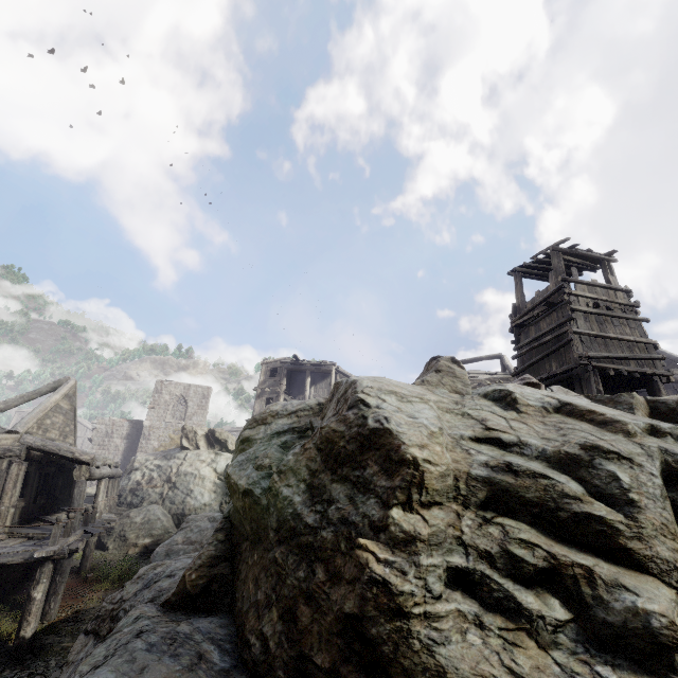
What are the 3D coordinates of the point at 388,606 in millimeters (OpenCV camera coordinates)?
(381, 2070, 2623)

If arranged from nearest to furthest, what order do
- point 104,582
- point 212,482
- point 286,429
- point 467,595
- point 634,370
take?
point 467,595, point 286,429, point 634,370, point 104,582, point 212,482

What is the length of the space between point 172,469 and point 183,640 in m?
22.4

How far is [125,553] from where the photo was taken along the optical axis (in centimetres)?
1814

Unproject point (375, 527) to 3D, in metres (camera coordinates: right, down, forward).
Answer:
(0.33, 1.69, 3.05)

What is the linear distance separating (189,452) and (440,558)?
82.8ft

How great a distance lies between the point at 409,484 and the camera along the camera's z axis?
122 inches

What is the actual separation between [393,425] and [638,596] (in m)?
2.23

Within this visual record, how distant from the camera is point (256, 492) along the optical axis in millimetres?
4473

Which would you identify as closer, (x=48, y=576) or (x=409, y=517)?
(x=409, y=517)

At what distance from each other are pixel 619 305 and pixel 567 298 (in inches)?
105

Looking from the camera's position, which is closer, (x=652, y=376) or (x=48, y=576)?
(x=48, y=576)

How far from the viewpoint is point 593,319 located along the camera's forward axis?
44.0ft

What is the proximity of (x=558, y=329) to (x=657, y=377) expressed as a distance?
3.63 metres

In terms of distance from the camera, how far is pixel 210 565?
4984 millimetres

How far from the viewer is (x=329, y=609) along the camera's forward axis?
9.81ft

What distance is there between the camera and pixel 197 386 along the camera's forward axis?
3950 cm

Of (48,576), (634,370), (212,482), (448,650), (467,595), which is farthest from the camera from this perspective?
(212,482)

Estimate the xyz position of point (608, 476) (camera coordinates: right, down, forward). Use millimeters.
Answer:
(2619, 1333, 3293)

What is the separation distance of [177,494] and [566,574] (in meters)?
24.0

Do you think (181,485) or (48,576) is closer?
(48,576)

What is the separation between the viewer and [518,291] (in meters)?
16.8

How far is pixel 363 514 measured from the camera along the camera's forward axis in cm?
318
